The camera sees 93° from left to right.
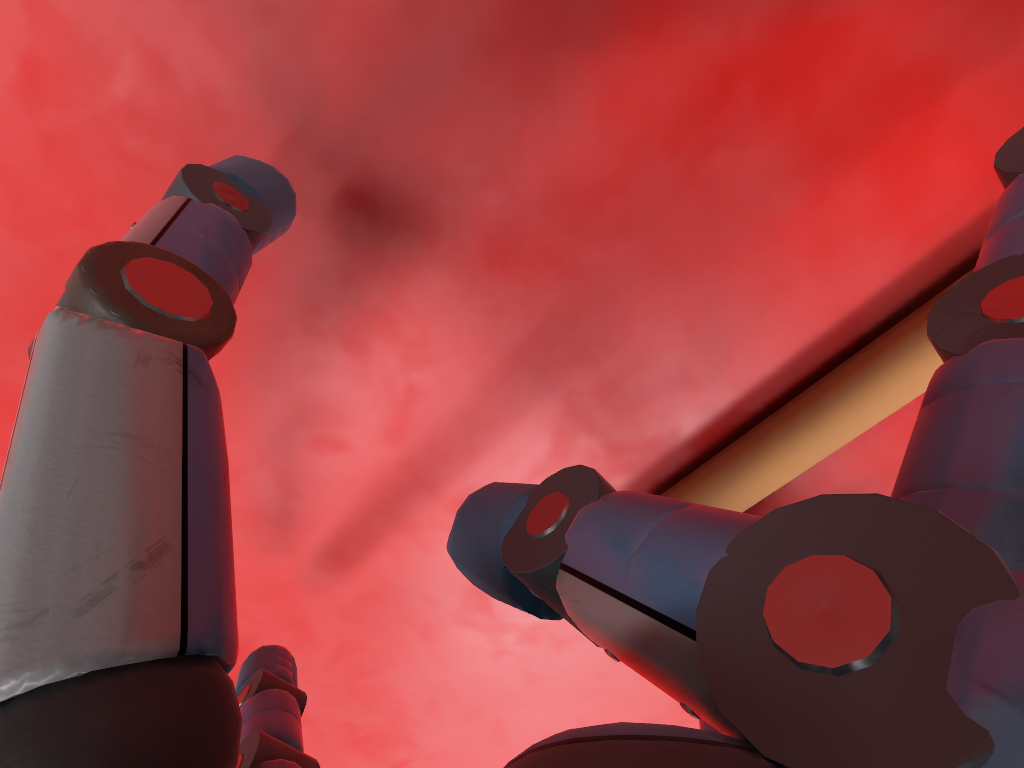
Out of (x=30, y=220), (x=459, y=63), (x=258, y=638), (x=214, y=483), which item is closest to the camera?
(x=214, y=483)

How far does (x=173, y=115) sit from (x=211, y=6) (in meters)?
0.034

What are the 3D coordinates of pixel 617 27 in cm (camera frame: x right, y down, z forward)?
(3.0, -10.1, 13.8)

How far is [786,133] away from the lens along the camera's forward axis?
0.147 m

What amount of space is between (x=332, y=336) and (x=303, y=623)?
164mm

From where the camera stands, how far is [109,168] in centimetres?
16.0

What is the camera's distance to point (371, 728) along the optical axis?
289 millimetres

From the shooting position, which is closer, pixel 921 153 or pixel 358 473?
pixel 921 153

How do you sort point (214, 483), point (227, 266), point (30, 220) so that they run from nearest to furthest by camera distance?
point (214, 483), point (227, 266), point (30, 220)

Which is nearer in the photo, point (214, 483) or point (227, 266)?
point (214, 483)

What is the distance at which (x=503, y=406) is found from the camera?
19.2 cm

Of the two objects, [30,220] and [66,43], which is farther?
[30,220]

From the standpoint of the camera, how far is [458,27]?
0.140m

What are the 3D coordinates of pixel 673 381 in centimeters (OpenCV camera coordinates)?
(6.1, -0.1, 18.4)

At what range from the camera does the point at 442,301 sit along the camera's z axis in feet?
0.573

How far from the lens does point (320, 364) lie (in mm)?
188

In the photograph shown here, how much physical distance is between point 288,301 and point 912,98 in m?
0.209

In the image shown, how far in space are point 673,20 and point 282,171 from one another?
127 mm

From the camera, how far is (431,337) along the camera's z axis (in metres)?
0.181

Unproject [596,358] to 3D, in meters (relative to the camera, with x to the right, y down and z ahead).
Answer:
(0.032, -0.010, 0.181)

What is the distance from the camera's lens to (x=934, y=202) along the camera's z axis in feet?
0.504

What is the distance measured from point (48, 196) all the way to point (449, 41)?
0.146 meters

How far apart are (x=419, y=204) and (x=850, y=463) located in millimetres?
194
